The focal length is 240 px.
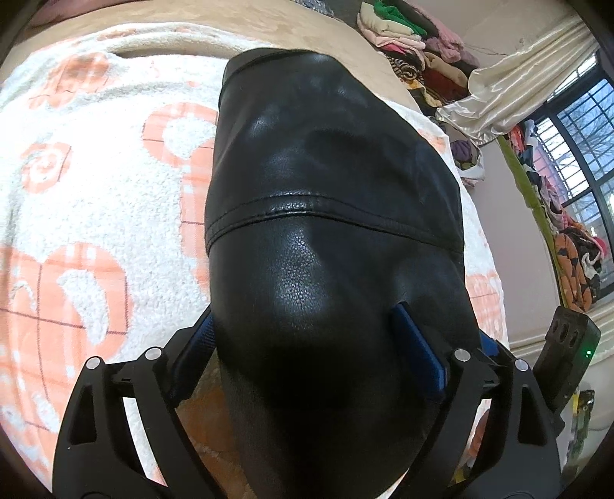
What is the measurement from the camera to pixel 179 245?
5.69 inches

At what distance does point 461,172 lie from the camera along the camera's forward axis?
119.5cm

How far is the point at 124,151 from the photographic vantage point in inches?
5.63

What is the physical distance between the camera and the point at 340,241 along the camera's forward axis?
0.326ft

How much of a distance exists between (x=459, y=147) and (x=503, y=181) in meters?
0.487

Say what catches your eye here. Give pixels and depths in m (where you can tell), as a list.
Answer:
- jacket [326,215]: 0.098 m
- white curtain [518,85]

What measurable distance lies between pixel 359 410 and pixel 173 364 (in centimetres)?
7.8

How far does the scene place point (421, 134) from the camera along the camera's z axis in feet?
1.679

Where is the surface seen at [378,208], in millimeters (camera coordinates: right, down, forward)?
(37, -18, 117)

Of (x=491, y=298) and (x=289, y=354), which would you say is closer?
(x=289, y=354)

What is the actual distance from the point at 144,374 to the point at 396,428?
11.4cm

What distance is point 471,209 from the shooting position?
0.481 meters

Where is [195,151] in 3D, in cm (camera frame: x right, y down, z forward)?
(-9.6, -8.0, 17.9)

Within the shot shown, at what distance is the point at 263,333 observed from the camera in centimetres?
8.2

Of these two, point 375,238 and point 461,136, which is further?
point 461,136

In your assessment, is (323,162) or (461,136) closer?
(323,162)

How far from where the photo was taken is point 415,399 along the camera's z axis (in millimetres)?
92

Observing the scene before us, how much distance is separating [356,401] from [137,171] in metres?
0.208
